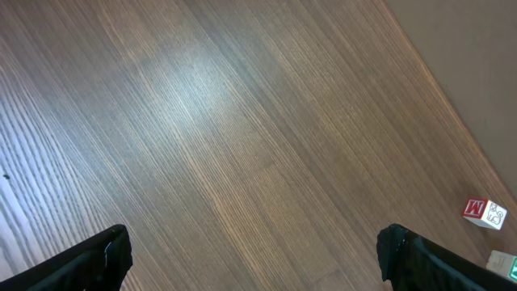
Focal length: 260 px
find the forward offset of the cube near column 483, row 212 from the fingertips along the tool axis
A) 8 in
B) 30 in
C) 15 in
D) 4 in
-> A
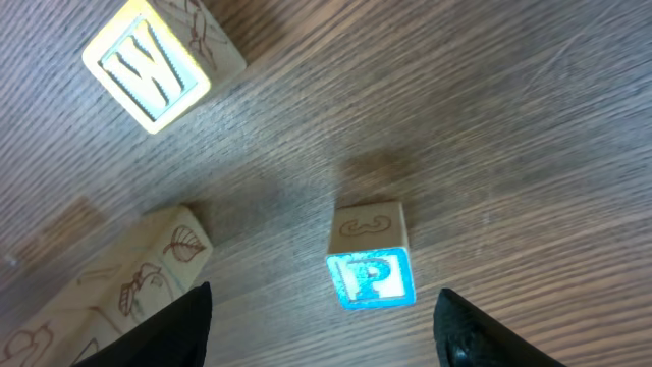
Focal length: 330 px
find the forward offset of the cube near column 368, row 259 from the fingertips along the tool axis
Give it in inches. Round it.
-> 1 in
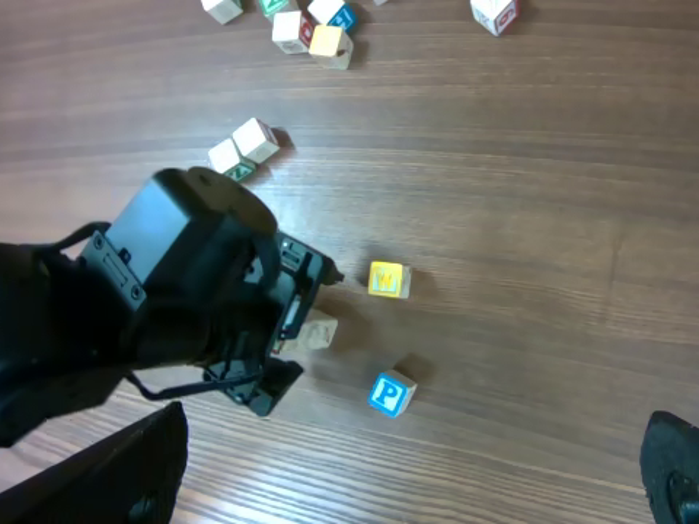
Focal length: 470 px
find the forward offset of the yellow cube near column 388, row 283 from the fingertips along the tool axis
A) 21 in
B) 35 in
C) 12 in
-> C
